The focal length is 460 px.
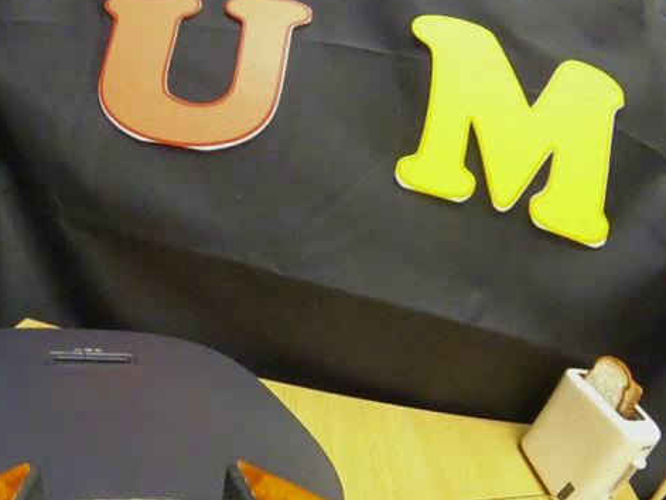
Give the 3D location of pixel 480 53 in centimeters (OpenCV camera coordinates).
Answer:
(23.1, -29.2, 54.1)

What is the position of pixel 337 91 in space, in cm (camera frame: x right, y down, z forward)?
(2.3, -24.0, 58.3)

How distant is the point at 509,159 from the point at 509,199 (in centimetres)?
5.7

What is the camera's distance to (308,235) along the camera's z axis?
0.60 m

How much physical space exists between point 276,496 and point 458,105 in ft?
1.85

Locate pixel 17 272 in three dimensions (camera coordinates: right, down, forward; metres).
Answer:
(-0.528, 0.037, 0.622)

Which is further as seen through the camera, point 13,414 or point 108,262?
point 108,262

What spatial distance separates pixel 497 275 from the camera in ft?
1.97

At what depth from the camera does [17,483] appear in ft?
0.32

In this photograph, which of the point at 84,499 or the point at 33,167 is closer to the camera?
the point at 84,499

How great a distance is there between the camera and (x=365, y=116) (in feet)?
1.92

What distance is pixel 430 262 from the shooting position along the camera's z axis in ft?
1.98

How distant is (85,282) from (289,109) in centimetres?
42.5

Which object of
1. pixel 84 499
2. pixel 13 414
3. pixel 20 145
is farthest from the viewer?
pixel 20 145

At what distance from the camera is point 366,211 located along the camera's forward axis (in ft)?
1.97

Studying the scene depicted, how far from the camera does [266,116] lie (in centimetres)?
58.7

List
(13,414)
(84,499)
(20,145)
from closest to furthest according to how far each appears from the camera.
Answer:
1. (84,499)
2. (13,414)
3. (20,145)

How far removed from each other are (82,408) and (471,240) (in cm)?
52.8

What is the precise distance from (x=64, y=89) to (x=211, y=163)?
10.99 inches

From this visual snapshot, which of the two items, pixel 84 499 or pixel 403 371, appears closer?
pixel 84 499

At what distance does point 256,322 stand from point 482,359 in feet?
1.15

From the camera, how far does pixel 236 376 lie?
26.5 centimetres

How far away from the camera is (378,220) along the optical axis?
1.968 feet
